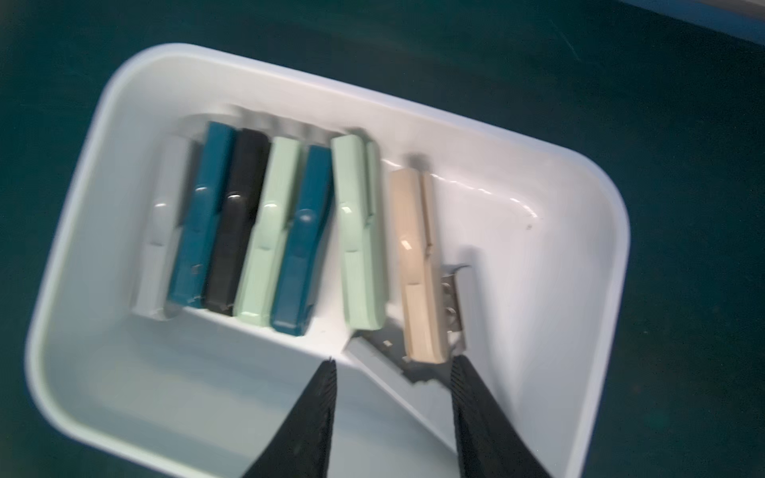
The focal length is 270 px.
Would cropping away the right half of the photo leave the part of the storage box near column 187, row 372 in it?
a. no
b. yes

b

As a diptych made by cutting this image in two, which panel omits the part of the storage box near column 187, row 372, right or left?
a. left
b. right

b

